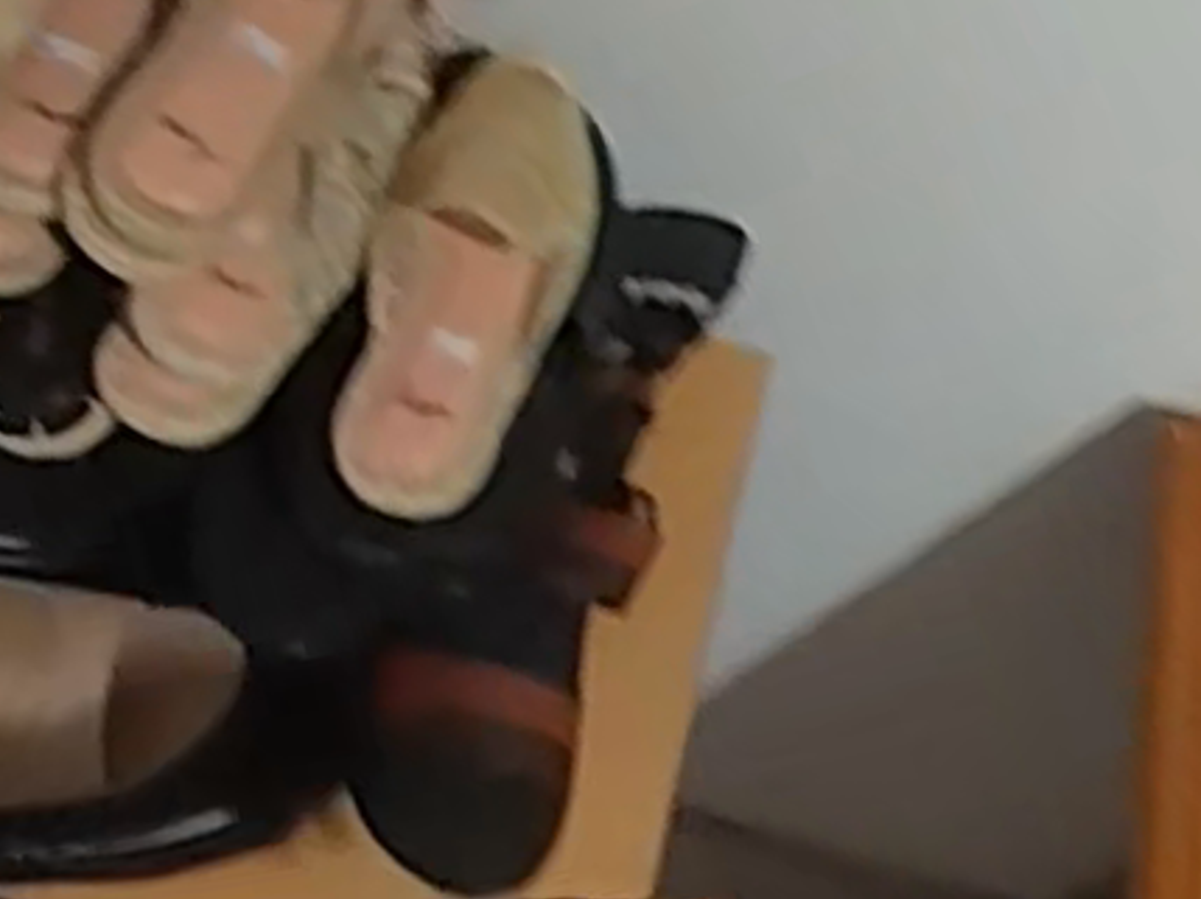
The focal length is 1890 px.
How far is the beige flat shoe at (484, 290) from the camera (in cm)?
81.4
